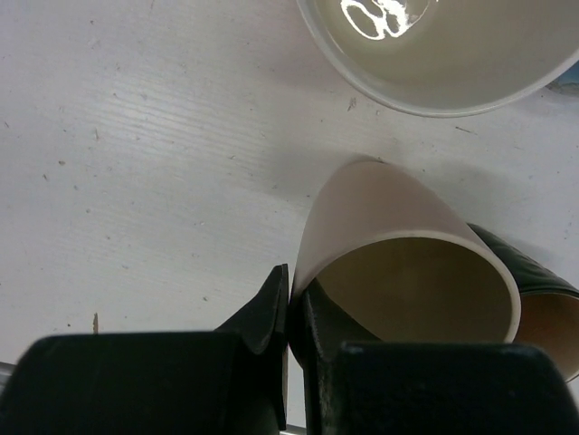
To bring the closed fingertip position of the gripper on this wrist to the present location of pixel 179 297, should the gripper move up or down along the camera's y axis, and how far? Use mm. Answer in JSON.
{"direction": "down", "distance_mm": 34}

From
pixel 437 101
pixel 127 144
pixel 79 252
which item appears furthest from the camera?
pixel 79 252

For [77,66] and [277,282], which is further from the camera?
[77,66]

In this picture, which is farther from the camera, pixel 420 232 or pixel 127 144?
pixel 127 144

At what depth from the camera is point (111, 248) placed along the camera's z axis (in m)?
0.231

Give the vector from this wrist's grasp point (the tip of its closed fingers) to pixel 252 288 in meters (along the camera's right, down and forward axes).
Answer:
(-0.029, 0.027, 0.094)

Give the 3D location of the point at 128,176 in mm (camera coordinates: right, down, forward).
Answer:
(-99, -28, 209)

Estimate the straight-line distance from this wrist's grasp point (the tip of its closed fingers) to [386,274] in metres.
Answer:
0.054

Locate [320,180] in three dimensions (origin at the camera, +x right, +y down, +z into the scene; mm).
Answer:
(14, -25, 207)

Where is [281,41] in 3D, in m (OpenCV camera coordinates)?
(-0.007, -0.090, 0.175)

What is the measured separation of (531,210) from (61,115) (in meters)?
0.276

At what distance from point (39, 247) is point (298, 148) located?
7.25 inches

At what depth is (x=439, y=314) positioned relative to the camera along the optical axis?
0.494ft

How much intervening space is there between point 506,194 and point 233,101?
6.49 inches

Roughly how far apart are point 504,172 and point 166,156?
0.194 meters

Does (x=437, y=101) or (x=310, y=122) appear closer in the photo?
(x=437, y=101)

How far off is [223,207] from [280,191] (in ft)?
0.120

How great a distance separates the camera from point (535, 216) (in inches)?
8.42

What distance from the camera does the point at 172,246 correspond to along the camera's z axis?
9.05 inches

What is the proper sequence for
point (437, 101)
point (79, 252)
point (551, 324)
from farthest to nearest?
point (79, 252) > point (551, 324) > point (437, 101)

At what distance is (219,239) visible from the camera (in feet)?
0.743

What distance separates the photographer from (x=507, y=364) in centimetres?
3.2

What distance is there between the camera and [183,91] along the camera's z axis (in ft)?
0.613

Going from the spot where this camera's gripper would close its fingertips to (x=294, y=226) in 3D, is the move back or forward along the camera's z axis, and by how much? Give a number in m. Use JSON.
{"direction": "forward", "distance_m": 0.071}

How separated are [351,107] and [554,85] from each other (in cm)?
10.3

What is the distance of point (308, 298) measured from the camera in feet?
0.351

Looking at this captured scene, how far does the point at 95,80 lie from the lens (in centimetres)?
18.5
